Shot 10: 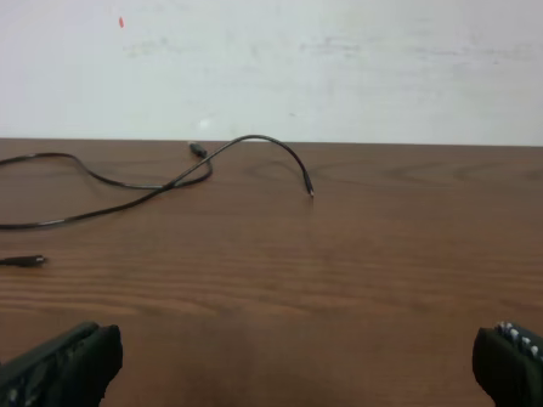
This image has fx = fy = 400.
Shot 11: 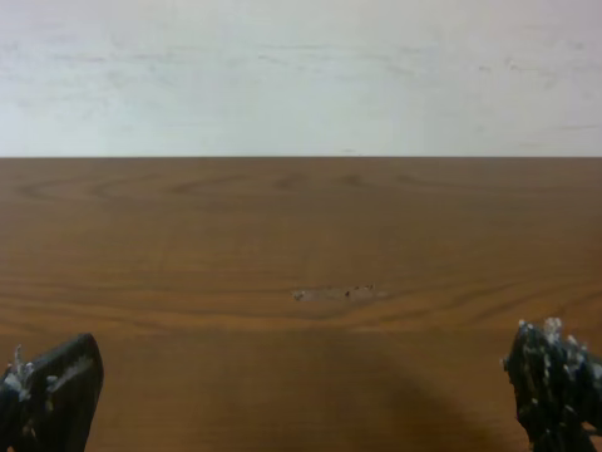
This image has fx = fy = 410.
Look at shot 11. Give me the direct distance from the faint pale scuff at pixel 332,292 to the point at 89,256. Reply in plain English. About 24.2 centimetres, straight-line.
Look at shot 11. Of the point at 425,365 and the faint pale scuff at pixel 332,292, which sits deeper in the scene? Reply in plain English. The faint pale scuff at pixel 332,292 is farther.
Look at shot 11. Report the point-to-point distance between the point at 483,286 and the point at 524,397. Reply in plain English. Approximately 30.5 centimetres.
